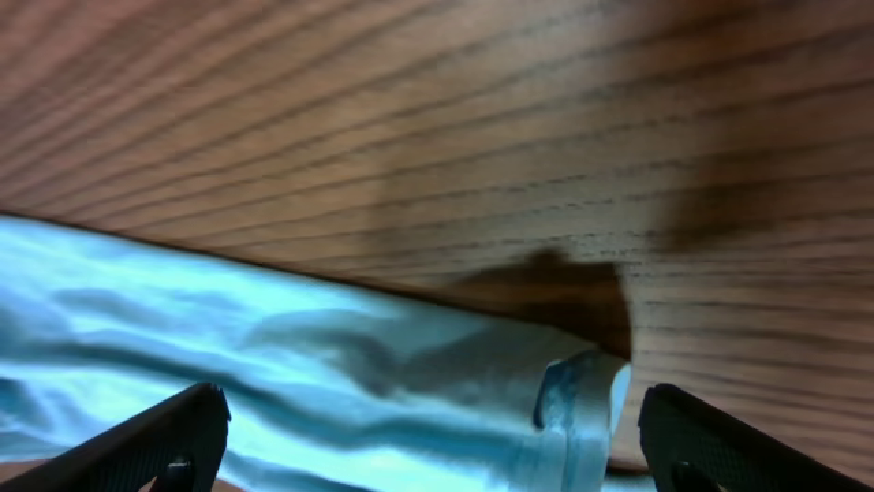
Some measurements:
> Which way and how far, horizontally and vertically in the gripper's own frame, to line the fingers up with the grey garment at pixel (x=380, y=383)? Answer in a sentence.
Aligning the claw with the grey garment at pixel (x=380, y=383) in the gripper's frame takes 1.7 cm left and 3.1 cm down.
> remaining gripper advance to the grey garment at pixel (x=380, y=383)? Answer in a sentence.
The remaining forward travel before the fingers are even with the grey garment at pixel (x=380, y=383) is 4.2 cm.
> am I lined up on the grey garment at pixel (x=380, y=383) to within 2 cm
No
